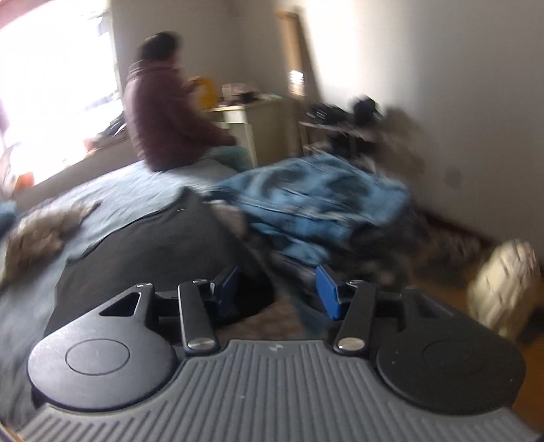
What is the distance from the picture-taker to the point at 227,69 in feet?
6.410

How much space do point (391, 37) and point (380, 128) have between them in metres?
0.484

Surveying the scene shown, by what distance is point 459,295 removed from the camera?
79.2 centimetres

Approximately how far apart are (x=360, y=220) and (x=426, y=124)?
101.5 cm

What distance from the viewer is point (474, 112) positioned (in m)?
0.737

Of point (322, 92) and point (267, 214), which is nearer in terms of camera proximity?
point (267, 214)

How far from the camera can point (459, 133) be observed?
2.768ft

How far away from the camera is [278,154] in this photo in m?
1.805

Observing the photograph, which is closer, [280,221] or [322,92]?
[280,221]

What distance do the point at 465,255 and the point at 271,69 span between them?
5.750 ft

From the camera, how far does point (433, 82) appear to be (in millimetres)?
831

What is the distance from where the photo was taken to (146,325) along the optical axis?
0.063 m

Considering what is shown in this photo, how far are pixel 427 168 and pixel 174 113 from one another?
1214mm

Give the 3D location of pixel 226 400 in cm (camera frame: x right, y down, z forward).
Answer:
(-1.0, 3.9, 4.1)

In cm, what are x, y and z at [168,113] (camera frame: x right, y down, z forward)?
(-48.9, -44.6, 102.4)

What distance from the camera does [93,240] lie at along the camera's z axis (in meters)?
0.608

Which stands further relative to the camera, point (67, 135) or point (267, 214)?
point (67, 135)
